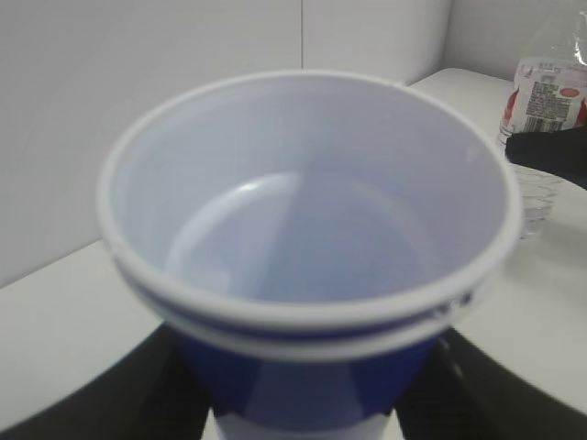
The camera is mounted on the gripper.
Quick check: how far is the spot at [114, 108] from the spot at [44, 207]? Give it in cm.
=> About 9.8 cm apart.
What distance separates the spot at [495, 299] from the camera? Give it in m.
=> The depth is 0.363 m.
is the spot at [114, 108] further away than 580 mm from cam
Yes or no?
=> No
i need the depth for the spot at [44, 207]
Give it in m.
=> Estimated at 0.370 m.
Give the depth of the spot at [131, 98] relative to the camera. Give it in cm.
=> The depth is 38.5 cm.
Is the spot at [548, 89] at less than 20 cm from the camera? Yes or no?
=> No
